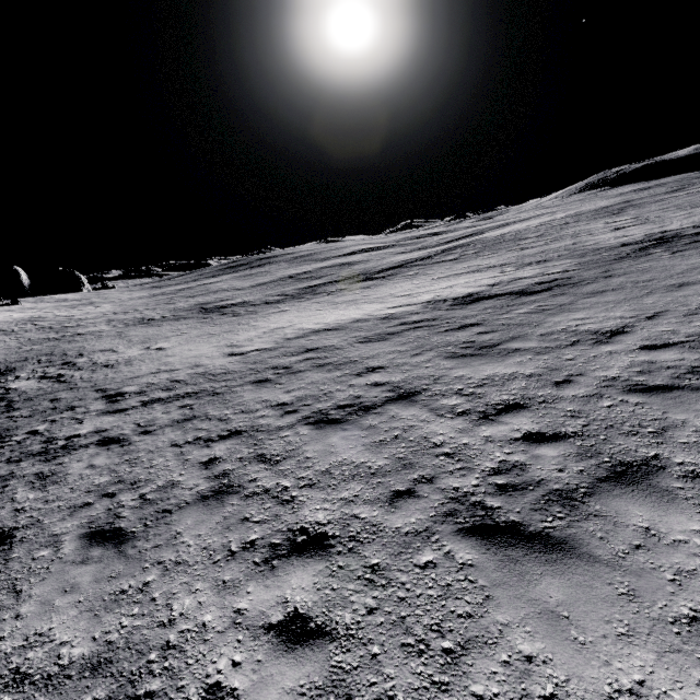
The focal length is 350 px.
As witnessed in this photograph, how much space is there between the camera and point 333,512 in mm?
4836

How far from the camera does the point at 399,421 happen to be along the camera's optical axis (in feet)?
22.2

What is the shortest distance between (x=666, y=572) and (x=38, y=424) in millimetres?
15864

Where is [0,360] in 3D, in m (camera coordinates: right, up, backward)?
(-23.96, -0.71, -24.00)

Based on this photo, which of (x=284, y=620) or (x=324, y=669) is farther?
(x=284, y=620)

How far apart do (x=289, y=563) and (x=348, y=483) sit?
4.73ft

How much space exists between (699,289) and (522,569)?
10504mm

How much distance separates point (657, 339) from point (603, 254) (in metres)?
11.3

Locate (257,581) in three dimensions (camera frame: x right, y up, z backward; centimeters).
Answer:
(-107, -268, -405)

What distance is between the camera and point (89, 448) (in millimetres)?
8867

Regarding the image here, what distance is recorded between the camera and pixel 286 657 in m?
3.20

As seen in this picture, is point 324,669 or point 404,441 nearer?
point 324,669

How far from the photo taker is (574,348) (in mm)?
8102

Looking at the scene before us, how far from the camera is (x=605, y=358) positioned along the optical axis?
7.30 m

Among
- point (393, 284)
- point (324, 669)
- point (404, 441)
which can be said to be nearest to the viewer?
point (324, 669)

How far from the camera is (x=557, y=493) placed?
14.0ft

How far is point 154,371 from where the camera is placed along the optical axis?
1531 cm

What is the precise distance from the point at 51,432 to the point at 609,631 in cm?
1372

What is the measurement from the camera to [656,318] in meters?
8.46

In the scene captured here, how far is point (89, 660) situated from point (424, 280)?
2245 cm

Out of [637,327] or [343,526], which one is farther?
[637,327]

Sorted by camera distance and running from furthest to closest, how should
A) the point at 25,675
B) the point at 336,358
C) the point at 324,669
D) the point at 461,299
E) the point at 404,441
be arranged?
the point at 461,299 → the point at 336,358 → the point at 404,441 → the point at 25,675 → the point at 324,669

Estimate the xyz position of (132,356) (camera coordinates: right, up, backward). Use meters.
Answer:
(-12.02, -0.33, -19.38)
